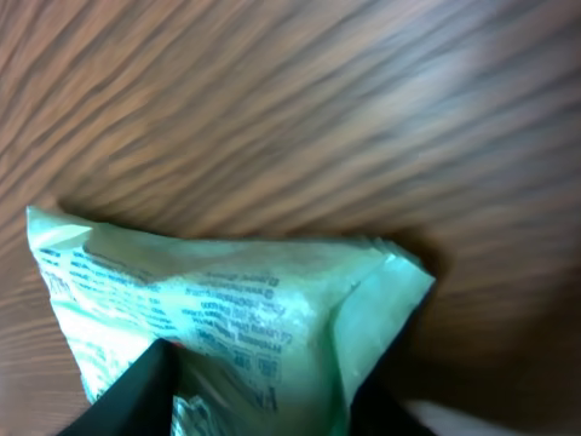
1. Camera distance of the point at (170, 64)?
88 mm
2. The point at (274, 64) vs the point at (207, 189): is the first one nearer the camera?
yes
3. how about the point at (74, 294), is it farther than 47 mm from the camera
yes
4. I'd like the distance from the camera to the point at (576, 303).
67 mm
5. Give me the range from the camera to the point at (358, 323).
73 mm
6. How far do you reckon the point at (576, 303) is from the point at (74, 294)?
118 mm
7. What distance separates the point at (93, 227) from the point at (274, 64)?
78 mm
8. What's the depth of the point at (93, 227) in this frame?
118 mm
